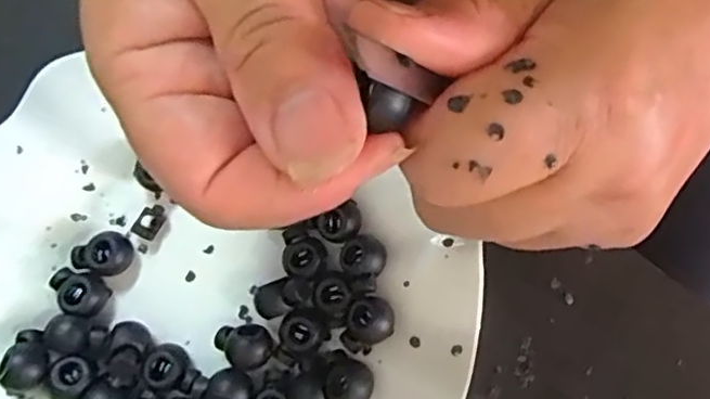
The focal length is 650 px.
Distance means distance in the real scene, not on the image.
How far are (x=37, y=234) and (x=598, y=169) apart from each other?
0.202m

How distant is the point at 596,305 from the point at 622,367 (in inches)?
0.92

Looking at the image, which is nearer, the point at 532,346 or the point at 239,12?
the point at 239,12

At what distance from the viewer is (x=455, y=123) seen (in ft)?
0.428

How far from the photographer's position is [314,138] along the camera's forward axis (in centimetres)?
12.4

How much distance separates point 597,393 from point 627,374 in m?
0.013

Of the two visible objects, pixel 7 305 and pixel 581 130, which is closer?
pixel 581 130

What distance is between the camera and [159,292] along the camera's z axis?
0.251 meters

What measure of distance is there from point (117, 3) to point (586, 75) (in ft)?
0.322

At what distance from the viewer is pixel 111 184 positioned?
0.257m

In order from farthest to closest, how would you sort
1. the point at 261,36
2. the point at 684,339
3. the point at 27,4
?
1. the point at 27,4
2. the point at 684,339
3. the point at 261,36

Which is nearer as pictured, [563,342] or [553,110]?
[553,110]

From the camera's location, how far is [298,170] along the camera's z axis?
125 millimetres

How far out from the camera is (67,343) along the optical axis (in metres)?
0.240

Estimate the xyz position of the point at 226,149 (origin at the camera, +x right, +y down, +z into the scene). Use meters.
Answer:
(-0.026, -0.011, 0.138)

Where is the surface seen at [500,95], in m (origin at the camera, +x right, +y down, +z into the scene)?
(0.030, -0.021, 0.128)

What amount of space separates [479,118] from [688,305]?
0.150 meters

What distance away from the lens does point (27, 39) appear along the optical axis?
276 mm

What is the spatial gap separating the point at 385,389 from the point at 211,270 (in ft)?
0.255

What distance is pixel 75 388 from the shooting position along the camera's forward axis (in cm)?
23.4

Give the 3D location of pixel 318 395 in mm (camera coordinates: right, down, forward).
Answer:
(-11, 64, 225)

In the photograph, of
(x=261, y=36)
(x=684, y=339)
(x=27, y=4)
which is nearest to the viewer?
(x=261, y=36)

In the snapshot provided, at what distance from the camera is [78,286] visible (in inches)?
9.56
